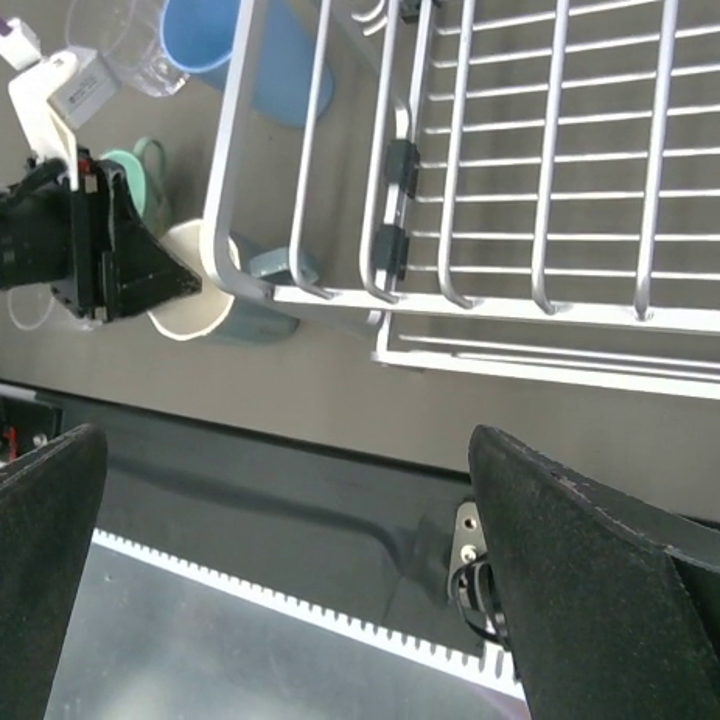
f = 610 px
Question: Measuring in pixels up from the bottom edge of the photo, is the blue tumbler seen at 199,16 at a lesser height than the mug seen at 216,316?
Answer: No

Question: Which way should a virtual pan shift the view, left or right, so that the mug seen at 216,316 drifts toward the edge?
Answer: Right

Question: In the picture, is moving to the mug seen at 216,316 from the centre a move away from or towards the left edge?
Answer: Towards

